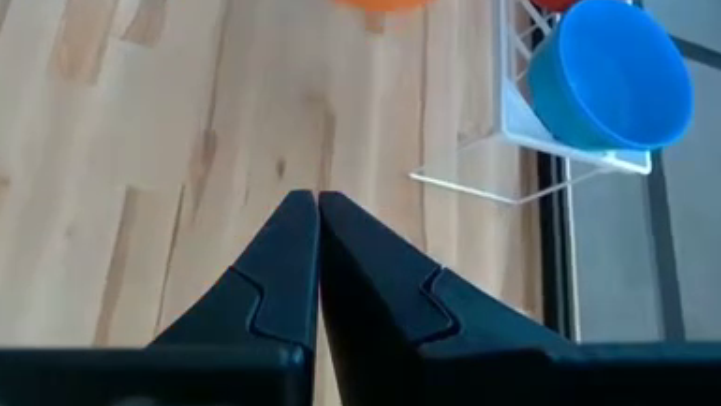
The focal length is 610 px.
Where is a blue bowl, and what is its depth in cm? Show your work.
Pixel: (609, 83)
Edges: (529, 72), (686, 72)
Apparent size = 686 - 529 = 157 px
Physical size ≈ 12.2 cm
Distance = focal length · physical size / apparent size = 610 · 12.2 / 157 = 47.4 cm
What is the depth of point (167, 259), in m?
0.490
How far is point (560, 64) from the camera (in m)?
0.423
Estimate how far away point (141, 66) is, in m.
0.540
